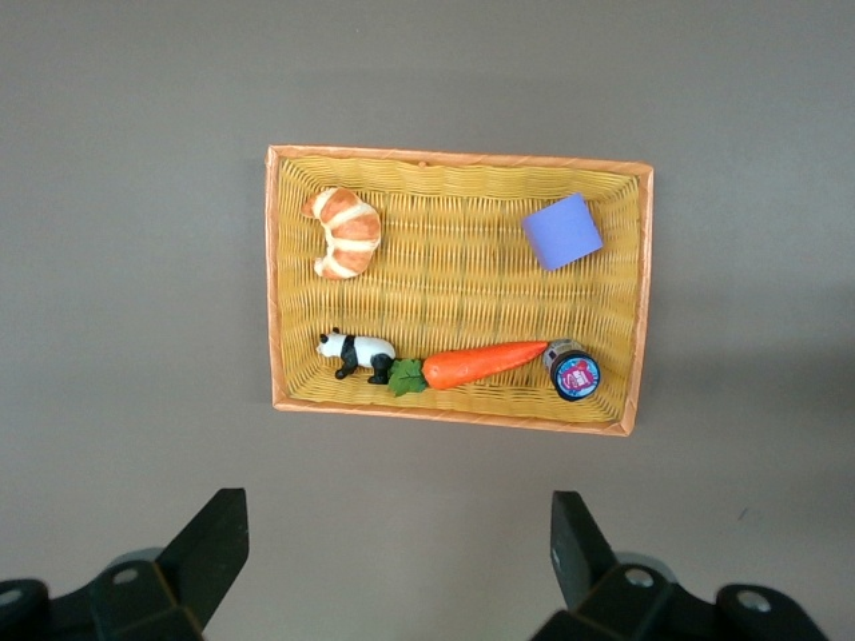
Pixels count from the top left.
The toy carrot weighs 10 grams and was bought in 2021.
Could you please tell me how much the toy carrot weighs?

10 grams

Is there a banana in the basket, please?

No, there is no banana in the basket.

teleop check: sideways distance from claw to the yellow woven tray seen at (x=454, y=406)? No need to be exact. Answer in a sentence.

I'd say 4 centimetres right.

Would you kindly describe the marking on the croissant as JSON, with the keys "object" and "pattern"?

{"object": "croissant", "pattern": "stripes"}

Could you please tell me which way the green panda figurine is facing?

The panda figurine is actually black and white, and it is facing left.

